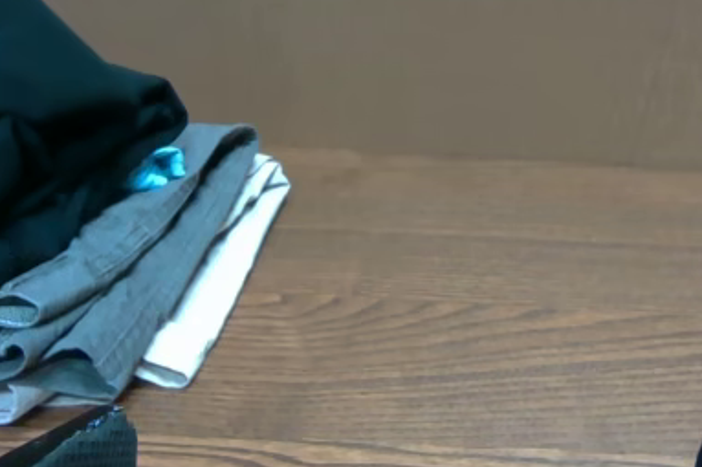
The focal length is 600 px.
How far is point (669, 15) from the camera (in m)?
0.543
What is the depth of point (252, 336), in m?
0.367
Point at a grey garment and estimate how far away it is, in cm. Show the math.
Position in the image: (96, 301)
Endpoints: (41, 268), (120, 387)
Apparent size = √((120 − 41)² + (387 − 268)²) = 143 px
Real size ≈ 7.1 cm
Distance = focal length × real size / apparent size = 600 × 7.1 / 143 = 29.8 cm
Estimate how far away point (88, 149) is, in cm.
33.1
